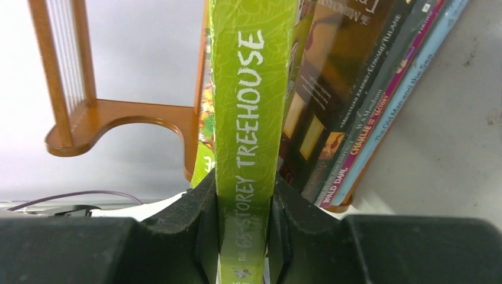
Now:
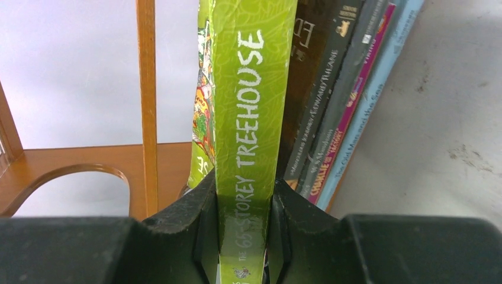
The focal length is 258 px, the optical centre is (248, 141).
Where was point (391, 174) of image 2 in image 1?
[427, 141]
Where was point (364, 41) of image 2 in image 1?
[423, 9]
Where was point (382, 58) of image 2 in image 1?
[435, 29]
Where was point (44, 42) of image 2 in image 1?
[109, 12]
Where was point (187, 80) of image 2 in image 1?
hidden
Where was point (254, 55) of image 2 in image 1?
moved
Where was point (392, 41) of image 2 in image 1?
[447, 15]
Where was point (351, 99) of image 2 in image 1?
[401, 66]
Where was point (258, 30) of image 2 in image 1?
moved
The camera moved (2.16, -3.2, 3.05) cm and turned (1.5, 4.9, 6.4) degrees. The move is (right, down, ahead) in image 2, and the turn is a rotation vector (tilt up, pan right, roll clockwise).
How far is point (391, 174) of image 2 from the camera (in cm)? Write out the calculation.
In image 1: (427, 141)
Lens distortion: small
Without the rotation = (427, 141) rotated by (-1.5, -4.9, -6.4) degrees = (395, 130)
Shift in y = 130 - 174 = -44 px
Pixels from centre = 130 - 141 = -11 px
Depth = (focal length * move down - pixels from centre * move ahead) / shift = (258 * (-3.2) - (-11) * 3.05) / (-44) = (-825.6 - (-33.55)) / (-44) = -792.05 / (-44) = 18.0 cm
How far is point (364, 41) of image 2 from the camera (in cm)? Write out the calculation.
In image 1: (423, 9)
Lens distortion: small
Without the rotation = (423, 9) rotated by (-1.5, -4.9, -6.4) degrees = (376, 7)
Shift in y = 7 - 41 = -34 px
Pixels from centre = 7 - 141 = -134 px
Depth = (focal length * move down - pixels from centre * move ahead) / shift = (258 * (-3.2) - (-134) * 3.05) / (-34) = (-825.6 - (-408.7)) / (-34) = -416.9 / (-34) = 12.3 cm
